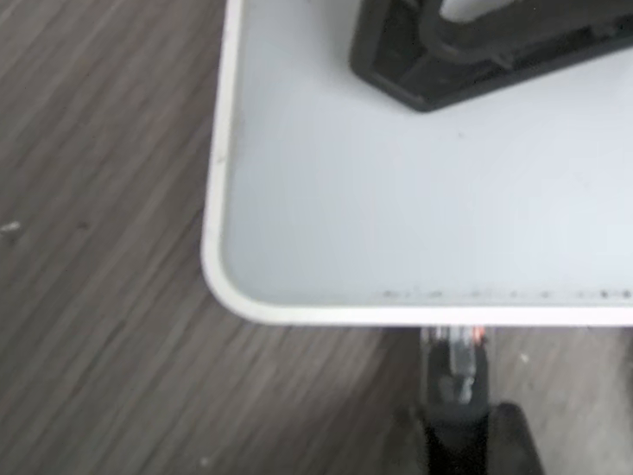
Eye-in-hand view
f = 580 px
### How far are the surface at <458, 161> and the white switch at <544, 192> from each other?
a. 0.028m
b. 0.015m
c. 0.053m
b

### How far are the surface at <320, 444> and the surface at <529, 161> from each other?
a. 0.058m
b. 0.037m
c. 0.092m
a

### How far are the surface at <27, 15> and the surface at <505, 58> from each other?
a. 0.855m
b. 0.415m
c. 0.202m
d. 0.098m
d

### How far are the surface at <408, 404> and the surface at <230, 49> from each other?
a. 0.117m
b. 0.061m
b

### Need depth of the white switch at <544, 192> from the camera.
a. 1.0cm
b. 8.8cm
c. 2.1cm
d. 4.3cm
b

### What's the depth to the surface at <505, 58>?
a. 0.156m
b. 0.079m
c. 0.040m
b

